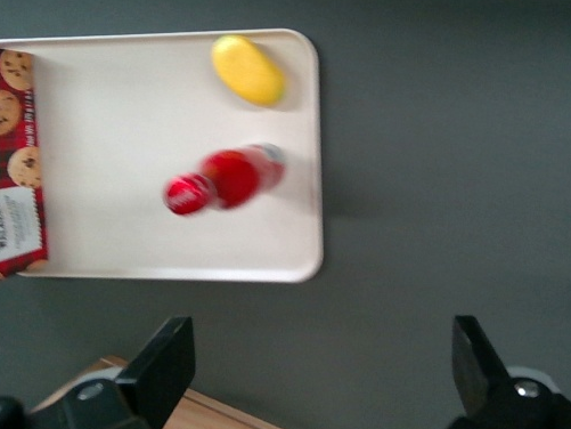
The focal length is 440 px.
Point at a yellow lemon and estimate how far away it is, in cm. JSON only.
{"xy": [243, 66], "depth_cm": 41.7}
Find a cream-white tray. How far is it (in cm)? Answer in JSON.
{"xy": [133, 108], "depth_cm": 47.9}
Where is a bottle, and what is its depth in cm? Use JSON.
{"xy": [230, 177], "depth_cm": 33.2}
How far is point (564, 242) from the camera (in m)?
0.46
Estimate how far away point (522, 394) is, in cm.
9.1
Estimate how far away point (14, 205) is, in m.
0.47
